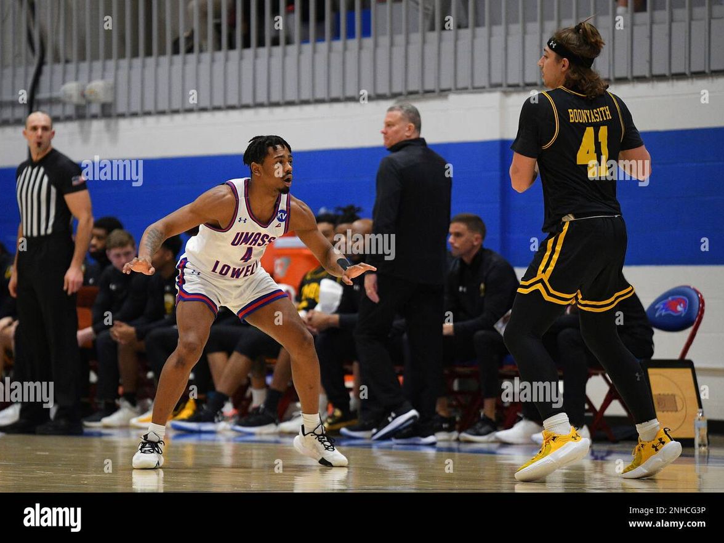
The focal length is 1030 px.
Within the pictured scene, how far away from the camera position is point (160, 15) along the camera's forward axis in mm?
10442

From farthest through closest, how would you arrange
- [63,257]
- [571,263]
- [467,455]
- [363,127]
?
[363,127] → [63,257] → [467,455] → [571,263]

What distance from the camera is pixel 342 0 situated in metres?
8.95

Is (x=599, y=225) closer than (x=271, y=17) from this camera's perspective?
Yes

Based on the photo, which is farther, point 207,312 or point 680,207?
point 680,207

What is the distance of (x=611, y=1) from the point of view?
26.6ft

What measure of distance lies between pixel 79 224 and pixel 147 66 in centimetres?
347

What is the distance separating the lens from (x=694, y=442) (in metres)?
6.54

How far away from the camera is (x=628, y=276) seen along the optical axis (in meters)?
8.10

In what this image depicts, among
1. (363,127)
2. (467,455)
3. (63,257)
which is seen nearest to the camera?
(467,455)

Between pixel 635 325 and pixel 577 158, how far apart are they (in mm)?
2517

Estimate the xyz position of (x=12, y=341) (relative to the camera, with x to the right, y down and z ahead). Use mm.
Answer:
(-2870, 574, 8460)

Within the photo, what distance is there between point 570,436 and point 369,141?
514 centimetres

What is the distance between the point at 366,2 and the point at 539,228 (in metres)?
2.82

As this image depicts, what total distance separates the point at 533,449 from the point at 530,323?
2.18m

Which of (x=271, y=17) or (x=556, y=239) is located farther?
(x=271, y=17)

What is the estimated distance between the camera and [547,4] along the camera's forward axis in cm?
861

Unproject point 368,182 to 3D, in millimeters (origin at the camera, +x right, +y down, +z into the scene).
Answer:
(57, -783, 9062)

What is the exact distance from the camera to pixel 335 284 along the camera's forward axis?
25.1 feet

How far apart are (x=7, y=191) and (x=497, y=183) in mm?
5203

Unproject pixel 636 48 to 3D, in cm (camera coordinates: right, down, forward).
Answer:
(217, -176, 810)

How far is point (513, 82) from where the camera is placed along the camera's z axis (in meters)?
8.49

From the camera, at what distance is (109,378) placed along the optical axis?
824cm
